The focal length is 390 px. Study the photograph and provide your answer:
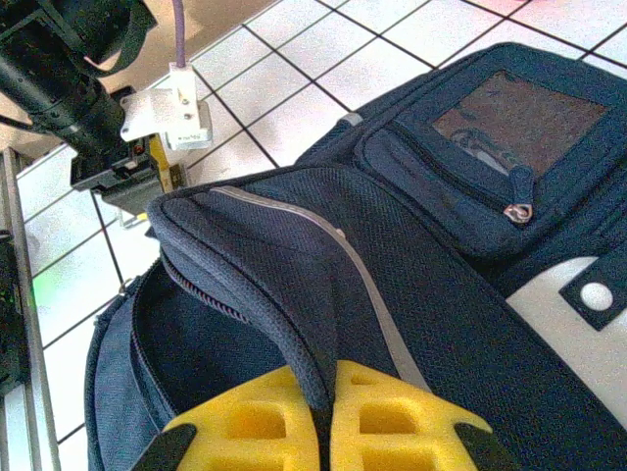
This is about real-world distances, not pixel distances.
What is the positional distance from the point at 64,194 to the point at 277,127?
29.7 cm

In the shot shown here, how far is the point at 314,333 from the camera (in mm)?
82

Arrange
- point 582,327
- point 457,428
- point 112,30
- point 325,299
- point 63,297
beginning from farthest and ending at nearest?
point 63,297 → point 112,30 → point 582,327 → point 325,299 → point 457,428

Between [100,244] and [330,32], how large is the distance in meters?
0.386

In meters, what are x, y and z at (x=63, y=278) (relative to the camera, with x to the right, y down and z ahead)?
(-0.276, 0.043, 0.424)

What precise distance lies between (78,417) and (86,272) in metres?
0.151

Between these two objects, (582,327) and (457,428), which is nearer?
(457,428)

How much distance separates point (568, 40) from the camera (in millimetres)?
380

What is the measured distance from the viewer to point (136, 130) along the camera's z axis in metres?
0.338

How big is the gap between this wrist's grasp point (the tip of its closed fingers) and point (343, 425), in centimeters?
3.1

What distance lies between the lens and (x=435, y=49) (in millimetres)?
430

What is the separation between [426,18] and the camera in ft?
1.511

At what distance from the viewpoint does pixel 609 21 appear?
377 mm

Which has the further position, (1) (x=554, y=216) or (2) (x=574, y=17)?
(2) (x=574, y=17)

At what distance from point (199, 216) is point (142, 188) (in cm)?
28.9

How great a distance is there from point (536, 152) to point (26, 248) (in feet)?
1.807

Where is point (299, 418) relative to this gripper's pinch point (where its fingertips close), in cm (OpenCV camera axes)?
(-0.4, -0.4, -2.8)

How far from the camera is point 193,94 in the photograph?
35.1cm

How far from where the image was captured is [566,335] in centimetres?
23.7

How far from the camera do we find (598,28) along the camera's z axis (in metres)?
0.376

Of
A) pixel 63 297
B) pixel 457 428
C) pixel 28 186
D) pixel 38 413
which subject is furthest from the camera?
pixel 28 186

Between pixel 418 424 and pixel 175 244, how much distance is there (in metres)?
0.066

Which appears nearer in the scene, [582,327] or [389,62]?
[582,327]

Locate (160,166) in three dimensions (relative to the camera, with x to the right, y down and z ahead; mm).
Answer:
(-163, -78, 410)

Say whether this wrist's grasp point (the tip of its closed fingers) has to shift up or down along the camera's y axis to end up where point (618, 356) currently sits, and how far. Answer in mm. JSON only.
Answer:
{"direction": "down", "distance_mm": 34}

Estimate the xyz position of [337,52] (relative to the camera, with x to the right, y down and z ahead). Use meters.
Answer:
(0.030, -0.232, 0.478)

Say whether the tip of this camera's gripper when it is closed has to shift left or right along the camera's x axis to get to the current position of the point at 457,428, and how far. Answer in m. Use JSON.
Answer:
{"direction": "right", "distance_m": 0.021}
